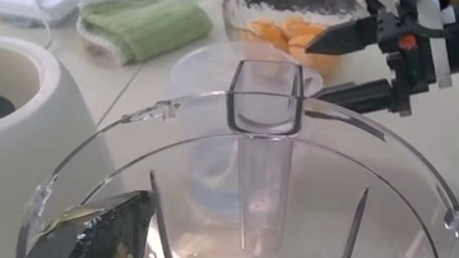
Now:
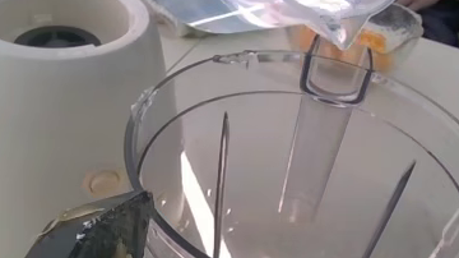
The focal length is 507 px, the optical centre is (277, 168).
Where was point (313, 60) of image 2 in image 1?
[236, 97]
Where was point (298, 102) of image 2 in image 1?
[234, 140]
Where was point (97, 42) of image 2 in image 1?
[7, 110]
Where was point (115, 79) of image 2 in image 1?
[31, 148]
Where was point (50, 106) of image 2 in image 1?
out of view
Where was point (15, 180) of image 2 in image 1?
out of view
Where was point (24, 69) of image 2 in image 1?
out of view
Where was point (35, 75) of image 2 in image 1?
out of view
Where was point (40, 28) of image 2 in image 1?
out of view
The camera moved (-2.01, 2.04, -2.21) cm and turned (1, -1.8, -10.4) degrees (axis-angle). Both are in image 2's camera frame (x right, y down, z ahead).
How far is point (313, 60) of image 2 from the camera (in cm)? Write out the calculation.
Same point in image 1: (236, 97)
Lens distortion: small
With the camera's turn undone = (236, 97) rotated by (-1, 1.8, 10.4) degrees = (265, 101)
Disparity in x = 265 − 313 = -48 px
Pixels from centre = 265 − 277 = -12 px
Depth = (focal length × move right − pixels from centre × move ahead) / disparity = (507 × (-2.01) − (-12) × (-2.21)) / (-48) = (-1019.07 − 26.52) / (-48) = -1045.59 / (-48) = 21.8 cm
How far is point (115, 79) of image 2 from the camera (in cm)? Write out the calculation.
Same point in image 1: (31, 148)
Lens distortion: small
With the camera's turn undone = (31, 148) rotated by (-1, 1.8, 10.4) degrees = (57, 115)
Disparity in x = 57 − 115 = -58 px
Pixels from centre = 57 − 277 = -220 px
Depth = (focal length × move right − pixels from centre × move ahead) / disparity = (507 × (-2.01) − (-220) × (-2.21)) / (-58) = (-1019.07 − 486.2) / (-58) = -1505.27 / (-58) = 26.0 cm
